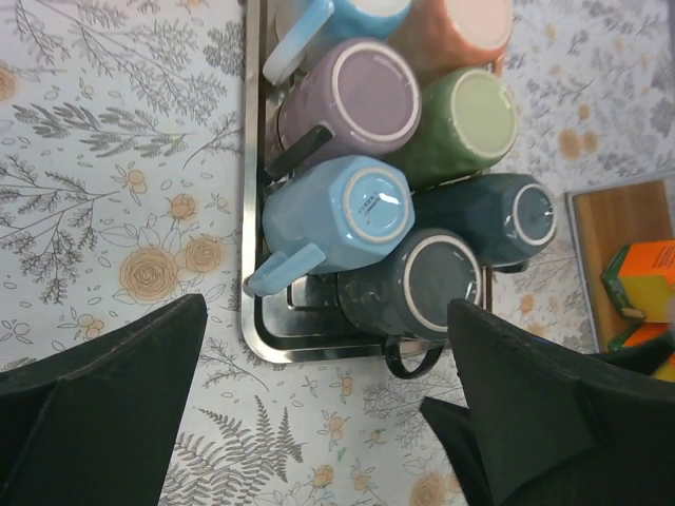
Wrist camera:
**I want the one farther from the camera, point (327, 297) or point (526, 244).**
point (327, 297)

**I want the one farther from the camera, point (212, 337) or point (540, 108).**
point (540, 108)

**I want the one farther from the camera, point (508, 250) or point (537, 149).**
point (537, 149)

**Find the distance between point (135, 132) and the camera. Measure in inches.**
approx. 11.9 inches

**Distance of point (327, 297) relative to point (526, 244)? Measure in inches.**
approx. 6.5 inches

